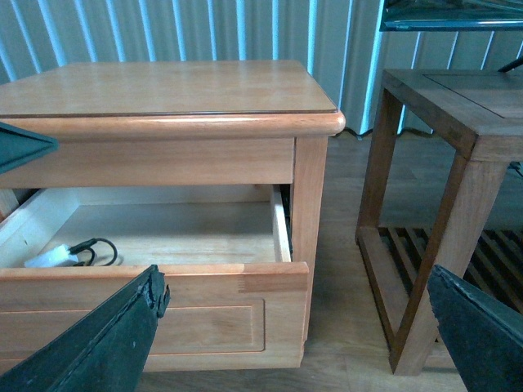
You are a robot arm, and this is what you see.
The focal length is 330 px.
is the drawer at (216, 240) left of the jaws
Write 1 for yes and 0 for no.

1

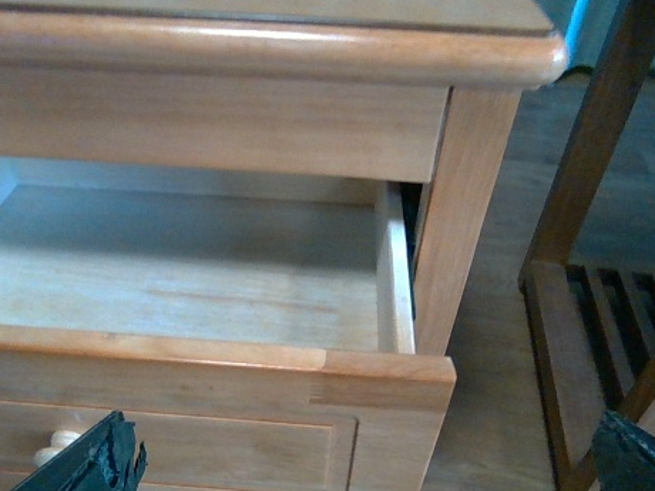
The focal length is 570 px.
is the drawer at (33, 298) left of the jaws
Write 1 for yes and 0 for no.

1

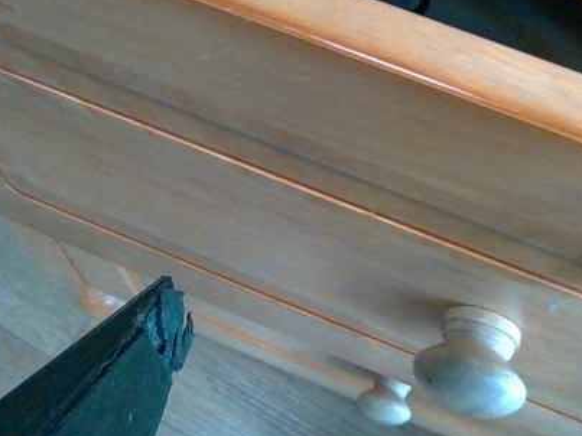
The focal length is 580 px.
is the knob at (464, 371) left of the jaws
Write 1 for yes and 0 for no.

0

